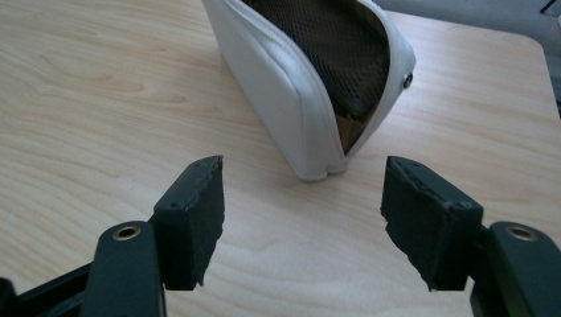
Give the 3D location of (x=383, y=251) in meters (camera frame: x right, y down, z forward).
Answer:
(0.068, 0.062, 0.190)

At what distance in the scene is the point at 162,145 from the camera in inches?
9.54

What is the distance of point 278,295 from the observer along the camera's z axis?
0.573 ft

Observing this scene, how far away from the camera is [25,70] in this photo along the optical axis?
301mm

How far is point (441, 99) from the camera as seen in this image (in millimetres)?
275

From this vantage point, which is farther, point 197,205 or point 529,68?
point 529,68

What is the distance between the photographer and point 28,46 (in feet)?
1.073

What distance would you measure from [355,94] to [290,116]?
46 mm

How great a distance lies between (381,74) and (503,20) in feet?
6.224

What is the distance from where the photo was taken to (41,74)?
0.976 feet

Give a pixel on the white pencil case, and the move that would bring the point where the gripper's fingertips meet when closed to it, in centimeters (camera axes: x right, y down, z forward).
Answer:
(311, 85), offset (0.8, -4.5, 3.8)

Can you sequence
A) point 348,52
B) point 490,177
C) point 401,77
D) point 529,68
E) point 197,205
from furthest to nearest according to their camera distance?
point 529,68
point 490,177
point 348,52
point 401,77
point 197,205

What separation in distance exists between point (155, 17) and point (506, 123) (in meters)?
0.406

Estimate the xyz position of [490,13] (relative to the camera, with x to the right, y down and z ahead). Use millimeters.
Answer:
(1153, -793, 1564)

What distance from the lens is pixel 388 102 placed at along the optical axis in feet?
0.579

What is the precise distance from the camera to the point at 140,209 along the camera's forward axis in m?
0.207

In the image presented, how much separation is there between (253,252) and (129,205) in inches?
3.90

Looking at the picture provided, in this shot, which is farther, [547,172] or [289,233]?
[547,172]
